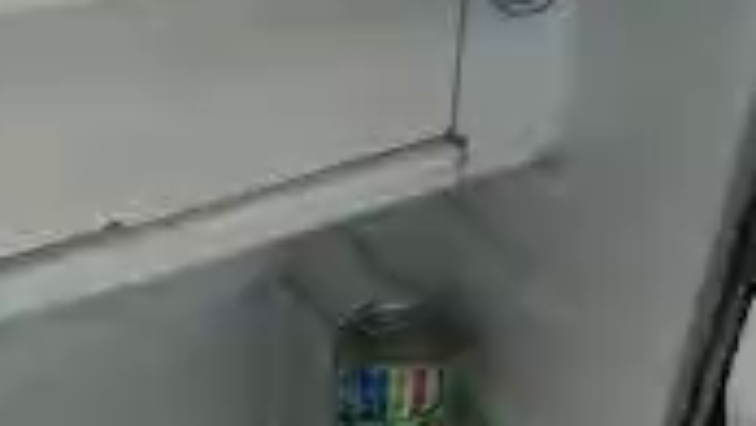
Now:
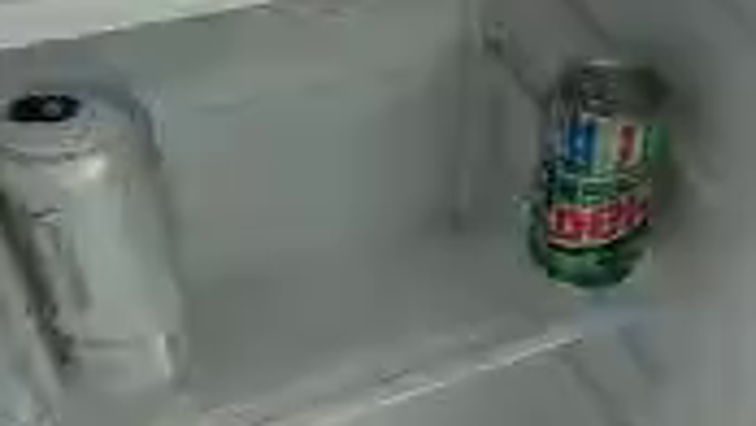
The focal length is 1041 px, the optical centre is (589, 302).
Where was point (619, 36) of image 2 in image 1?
[407, 276]
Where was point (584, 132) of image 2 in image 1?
[375, 382]
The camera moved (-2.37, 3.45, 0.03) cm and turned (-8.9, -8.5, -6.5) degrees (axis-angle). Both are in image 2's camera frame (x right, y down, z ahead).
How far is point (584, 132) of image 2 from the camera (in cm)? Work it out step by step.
In image 1: (375, 382)
Lens distortion: small
Corrected for the turn = (375, 382) rotated by (8.9, 8.5, 6.5) degrees = (534, 204)
Disparity in y = 204 - 132 = 72 px
Pixels from centre = 204 - 302 = -98 px
Depth = (focal length * move down - pixels from centre * move ahead) / disparity = (1041 * 3.45 - (-98) * 0.03) / 72 = (3591.45 - (-2.94)) / 72 = 3594.39 / 72 = 49.9 cm
